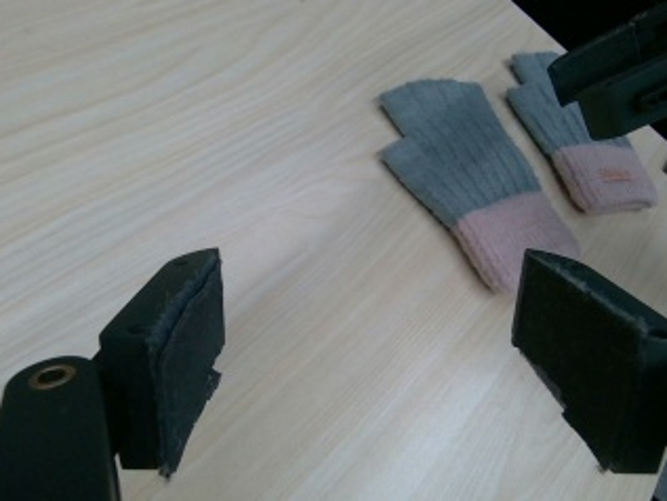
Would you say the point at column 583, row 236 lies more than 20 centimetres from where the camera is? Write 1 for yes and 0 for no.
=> 1
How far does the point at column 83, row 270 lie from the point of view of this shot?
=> 21.1 centimetres.
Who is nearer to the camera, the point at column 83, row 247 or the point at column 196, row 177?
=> The point at column 83, row 247.
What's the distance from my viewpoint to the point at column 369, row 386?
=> 22.9 centimetres.
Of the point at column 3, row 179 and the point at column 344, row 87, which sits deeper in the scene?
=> The point at column 344, row 87.
